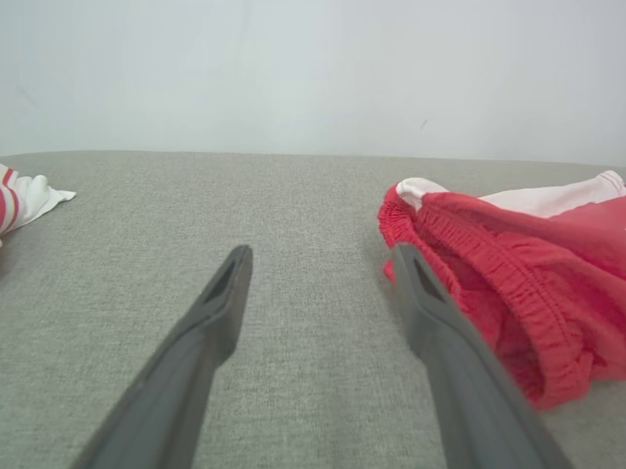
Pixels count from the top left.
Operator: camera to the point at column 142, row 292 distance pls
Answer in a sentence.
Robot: From where the picture was taken, the point at column 142, row 292 is about 8.3 in away.
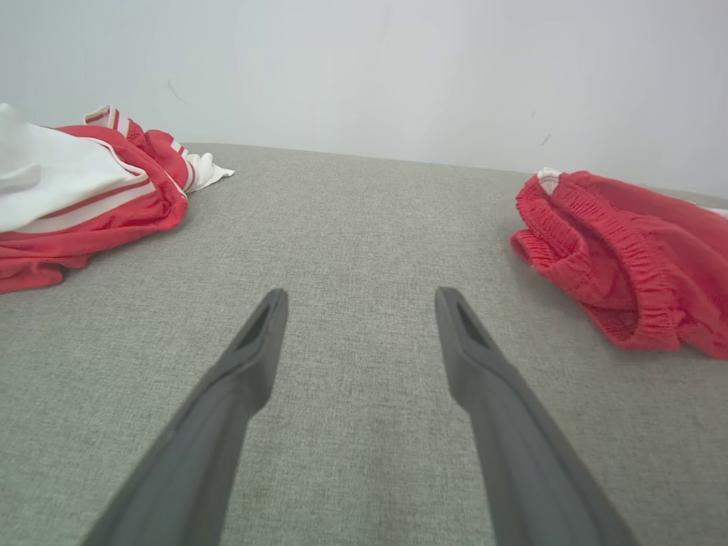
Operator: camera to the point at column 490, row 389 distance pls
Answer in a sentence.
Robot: From where the picture was taken, the point at column 490, row 389 is about 3.0 in away.
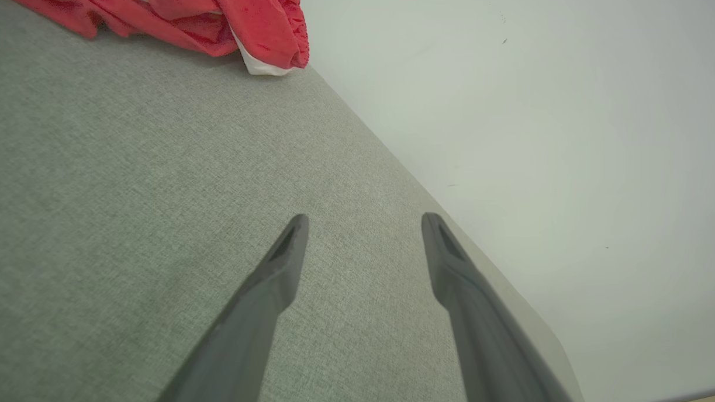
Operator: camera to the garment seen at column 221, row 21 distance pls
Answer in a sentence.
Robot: From where the picture was taken, the garment seen at column 221, row 21 is about 9.0 in away.
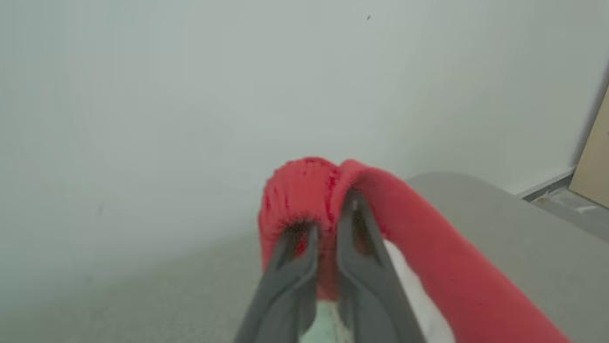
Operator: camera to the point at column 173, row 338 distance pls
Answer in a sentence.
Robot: From where the picture was taken, the point at column 173, row 338 is about 13.4 in away.
